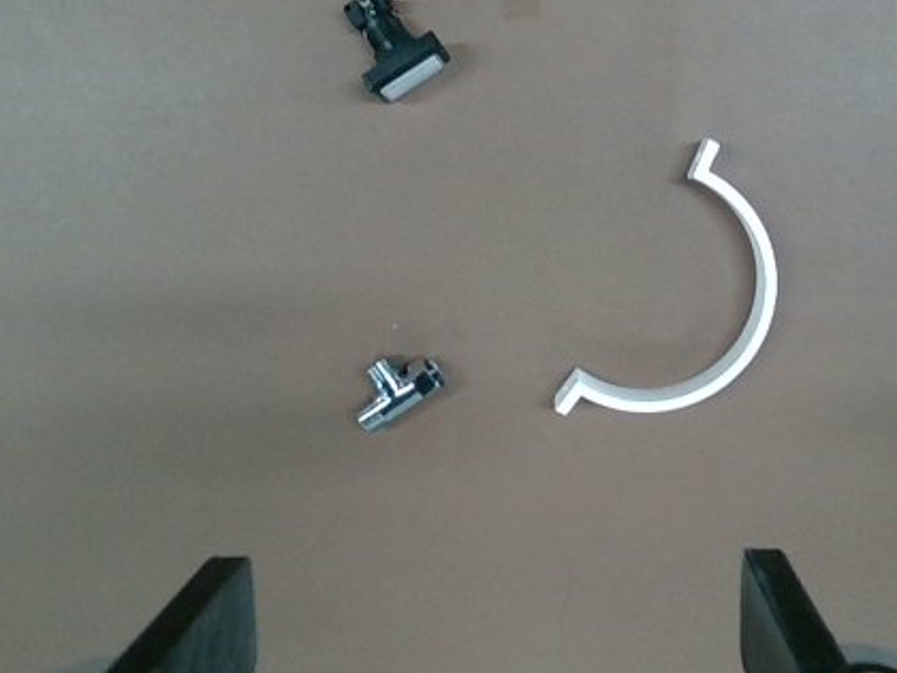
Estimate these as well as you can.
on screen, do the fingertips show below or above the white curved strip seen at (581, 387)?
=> Below
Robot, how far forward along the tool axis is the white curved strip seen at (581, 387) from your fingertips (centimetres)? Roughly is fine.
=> 36 centimetres
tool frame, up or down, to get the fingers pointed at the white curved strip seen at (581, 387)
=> Down
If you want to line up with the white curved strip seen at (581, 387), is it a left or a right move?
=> Right
